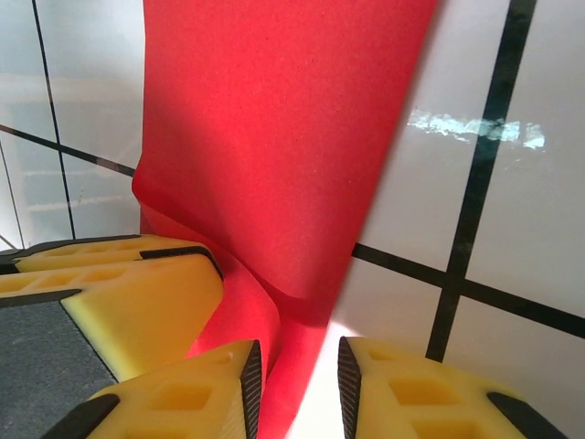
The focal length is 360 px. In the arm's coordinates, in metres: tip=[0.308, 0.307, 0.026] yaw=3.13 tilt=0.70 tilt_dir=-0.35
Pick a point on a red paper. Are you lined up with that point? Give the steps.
Red paper: at (275, 98)
Going straight down, the gripper lands at: (328, 334)
Error right in the image ≈ -0.015 m
Error up in the image ≈ 0.065 m
Image right, in the arm's axes = (cos(yaw), sin(yaw)) = (cos(3.13), sin(3.13)) = (-1.000, 0.012)
Image up, in the arm's axes = (-sin(yaw), cos(yaw)) = (-0.012, -1.000)
Move = error right × image right + error up × image up = -0.015 × (-1.000, 0.012) + 0.065 × (-0.012, -1.000) = (0.014, -0.065) m
Target = tip + move = (0.308, 0.307) + (0.014, -0.065) = (0.322, 0.242) m
Length of the move = √(0.014² + (-0.065)²) = 0.066 m
Lined up (within 0.02 m)? 0.066 ≥ 0.02, so no
